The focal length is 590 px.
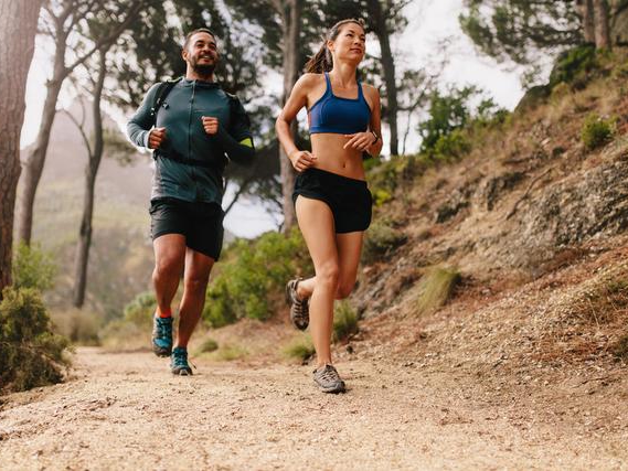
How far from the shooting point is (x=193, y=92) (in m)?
4.26

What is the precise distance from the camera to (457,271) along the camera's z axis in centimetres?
600

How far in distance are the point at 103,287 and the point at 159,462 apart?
2472 inches

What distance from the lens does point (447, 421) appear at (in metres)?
2.67

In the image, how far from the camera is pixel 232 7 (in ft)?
50.8

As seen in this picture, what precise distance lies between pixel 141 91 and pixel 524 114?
34.7 feet

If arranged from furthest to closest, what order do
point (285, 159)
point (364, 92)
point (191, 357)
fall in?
point (285, 159) > point (191, 357) > point (364, 92)

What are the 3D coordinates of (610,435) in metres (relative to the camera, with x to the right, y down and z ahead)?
(1.24, 0.83, 2.46)

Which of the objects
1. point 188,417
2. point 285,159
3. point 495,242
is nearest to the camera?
point 188,417

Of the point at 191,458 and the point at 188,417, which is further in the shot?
the point at 188,417

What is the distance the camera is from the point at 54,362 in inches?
173

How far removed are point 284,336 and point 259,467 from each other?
588 cm

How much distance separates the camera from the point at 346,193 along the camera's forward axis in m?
3.52

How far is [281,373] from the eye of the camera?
4.45 metres

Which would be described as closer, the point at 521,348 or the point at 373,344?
the point at 521,348

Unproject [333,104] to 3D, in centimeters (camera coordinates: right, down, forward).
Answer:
(12, -79, 356)

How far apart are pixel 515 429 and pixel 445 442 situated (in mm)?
448

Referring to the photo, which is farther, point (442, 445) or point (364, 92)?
point (364, 92)

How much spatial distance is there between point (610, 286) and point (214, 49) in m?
3.21

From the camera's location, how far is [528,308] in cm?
443

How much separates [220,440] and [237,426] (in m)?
0.21

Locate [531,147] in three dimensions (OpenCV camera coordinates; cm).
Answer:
(302, -123, 820)

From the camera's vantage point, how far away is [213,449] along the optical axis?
2.19 meters
